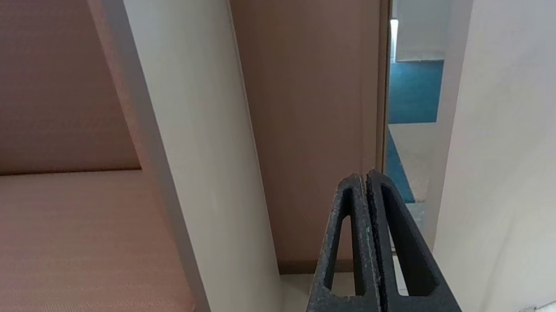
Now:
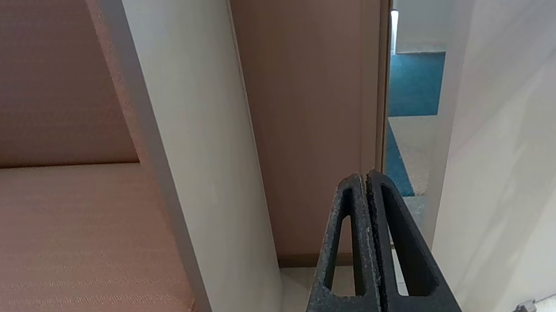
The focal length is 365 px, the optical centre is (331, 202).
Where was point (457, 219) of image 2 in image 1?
[457, 225]
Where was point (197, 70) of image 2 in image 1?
[199, 78]
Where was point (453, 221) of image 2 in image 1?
[453, 227]
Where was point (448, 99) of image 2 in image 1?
[447, 105]
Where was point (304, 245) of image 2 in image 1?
[305, 251]
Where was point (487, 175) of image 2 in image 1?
[487, 181]
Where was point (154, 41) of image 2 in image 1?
[157, 49]
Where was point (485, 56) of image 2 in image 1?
[483, 63]
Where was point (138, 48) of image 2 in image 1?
[141, 56]
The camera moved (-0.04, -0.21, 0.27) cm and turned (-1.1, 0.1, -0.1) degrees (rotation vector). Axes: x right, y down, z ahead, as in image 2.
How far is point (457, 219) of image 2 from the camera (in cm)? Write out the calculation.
Same point in image 1: (457, 225)
Lens distortion: small
With the camera's turn undone = (457, 225) rotated by (1.1, -0.1, 0.1) degrees = (456, 218)
Shift in x = 456 - 457 = -1 px, too small to triangulate
Depth ~ 64.8 cm
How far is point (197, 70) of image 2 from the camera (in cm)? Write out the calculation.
Same point in image 1: (199, 78)
Lens distortion: small
With the camera's turn undone = (199, 78) rotated by (1.1, -0.1, 0.1) degrees = (198, 70)
Shift in x = 198 - 197 = 1 px, too small to triangulate
Depth ~ 46.0 cm
